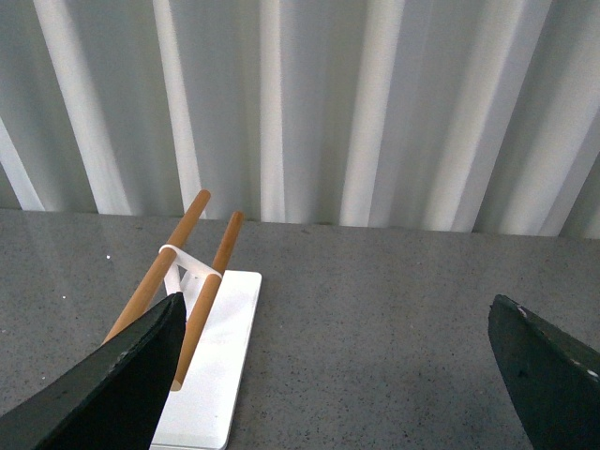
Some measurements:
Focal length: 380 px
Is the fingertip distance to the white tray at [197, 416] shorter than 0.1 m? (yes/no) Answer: No.
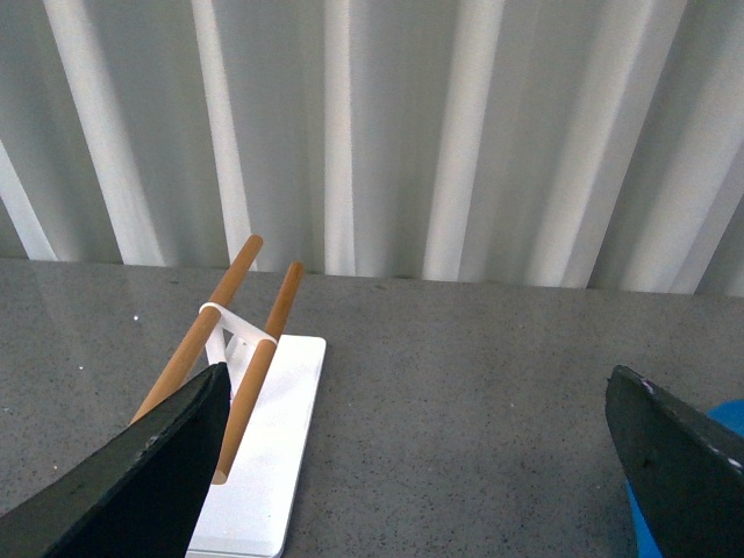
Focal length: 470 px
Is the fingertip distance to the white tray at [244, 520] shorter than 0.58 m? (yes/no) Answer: Yes.
